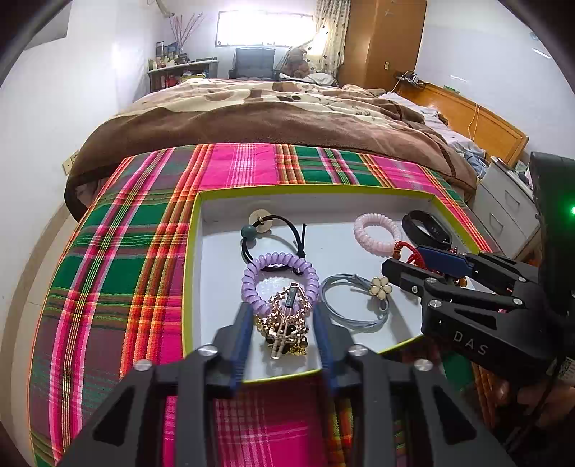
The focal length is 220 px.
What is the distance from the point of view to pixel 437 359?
5.05 inches

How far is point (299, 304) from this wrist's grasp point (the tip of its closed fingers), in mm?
11

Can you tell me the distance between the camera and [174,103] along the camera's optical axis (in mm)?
587

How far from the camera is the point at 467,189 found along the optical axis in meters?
0.73

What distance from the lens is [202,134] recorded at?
528 millimetres

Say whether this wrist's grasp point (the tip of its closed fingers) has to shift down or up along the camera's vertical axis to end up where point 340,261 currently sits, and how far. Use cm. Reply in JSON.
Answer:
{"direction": "up", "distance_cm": 2.6}

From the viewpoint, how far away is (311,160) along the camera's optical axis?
11.97 inches

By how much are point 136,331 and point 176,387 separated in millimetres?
87

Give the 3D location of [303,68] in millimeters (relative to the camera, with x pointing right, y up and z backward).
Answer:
(214, 2097, -1893)

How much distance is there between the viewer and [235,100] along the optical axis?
71.4 cm

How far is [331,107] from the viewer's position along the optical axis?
0.83m

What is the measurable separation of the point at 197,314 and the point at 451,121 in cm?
193.3

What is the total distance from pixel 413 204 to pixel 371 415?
253 millimetres

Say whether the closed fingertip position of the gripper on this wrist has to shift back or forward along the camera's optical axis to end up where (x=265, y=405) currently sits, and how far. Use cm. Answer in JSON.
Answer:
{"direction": "back", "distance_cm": 2.5}

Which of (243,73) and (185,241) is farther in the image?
(243,73)

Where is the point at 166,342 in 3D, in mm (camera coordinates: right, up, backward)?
(-78, -60, -121)

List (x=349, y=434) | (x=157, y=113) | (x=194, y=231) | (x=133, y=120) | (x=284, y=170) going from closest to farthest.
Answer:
(x=349, y=434) → (x=194, y=231) → (x=284, y=170) → (x=133, y=120) → (x=157, y=113)

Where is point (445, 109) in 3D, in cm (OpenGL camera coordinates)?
(127.3, 112.1, -112.5)

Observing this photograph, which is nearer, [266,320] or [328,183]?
[266,320]

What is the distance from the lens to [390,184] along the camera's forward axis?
291 mm

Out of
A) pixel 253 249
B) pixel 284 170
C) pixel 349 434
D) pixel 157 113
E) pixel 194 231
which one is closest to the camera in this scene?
pixel 349 434

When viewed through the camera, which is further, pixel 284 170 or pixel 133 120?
pixel 133 120

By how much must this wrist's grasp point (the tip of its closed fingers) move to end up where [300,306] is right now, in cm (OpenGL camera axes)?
(1.0, 0.0, -0.4)

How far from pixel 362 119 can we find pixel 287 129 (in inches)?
17.80

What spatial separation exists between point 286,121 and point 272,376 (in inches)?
27.07

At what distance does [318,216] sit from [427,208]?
0.15 metres

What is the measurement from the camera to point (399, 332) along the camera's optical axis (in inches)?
5.57
